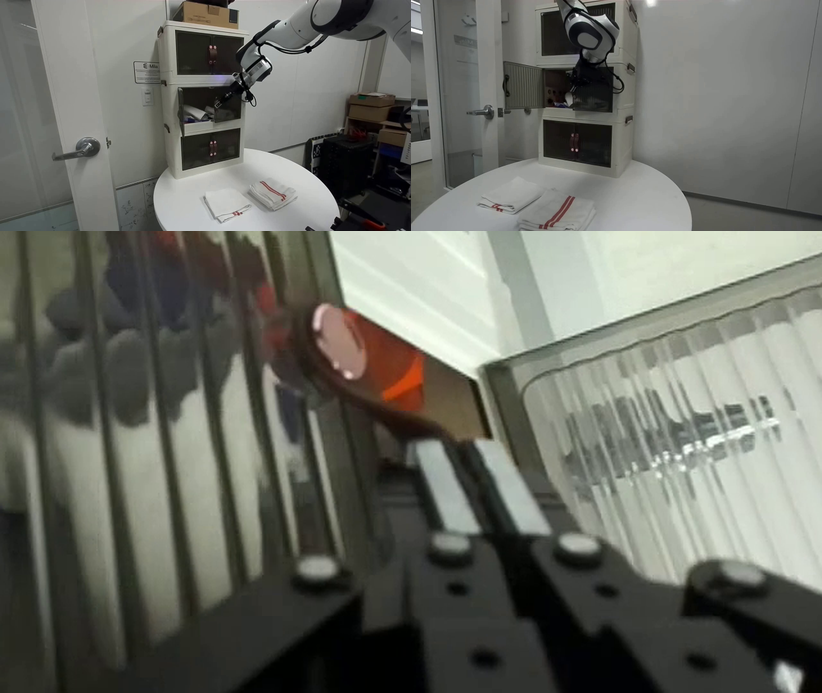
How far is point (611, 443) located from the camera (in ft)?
1.241

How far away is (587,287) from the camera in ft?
2.489

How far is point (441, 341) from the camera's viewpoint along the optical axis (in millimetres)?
350

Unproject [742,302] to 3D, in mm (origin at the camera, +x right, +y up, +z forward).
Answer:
(122, 61, 371)

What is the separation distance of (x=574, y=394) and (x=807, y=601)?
10.23 inches

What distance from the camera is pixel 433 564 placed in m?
0.128

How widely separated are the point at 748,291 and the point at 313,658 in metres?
0.301

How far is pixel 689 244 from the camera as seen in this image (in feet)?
8.311

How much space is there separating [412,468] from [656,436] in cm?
23.5

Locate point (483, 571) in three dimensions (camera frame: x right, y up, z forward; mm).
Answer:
(9, -14, 128)

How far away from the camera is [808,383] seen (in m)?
0.364

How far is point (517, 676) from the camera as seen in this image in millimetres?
99

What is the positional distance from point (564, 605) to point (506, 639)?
0.025 metres

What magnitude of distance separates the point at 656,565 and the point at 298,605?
279 millimetres

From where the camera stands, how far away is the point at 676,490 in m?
0.373

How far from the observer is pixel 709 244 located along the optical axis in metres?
2.558

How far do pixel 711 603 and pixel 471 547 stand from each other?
31 mm

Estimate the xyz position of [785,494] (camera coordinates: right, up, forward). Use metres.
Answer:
(0.133, -0.011, 0.364)
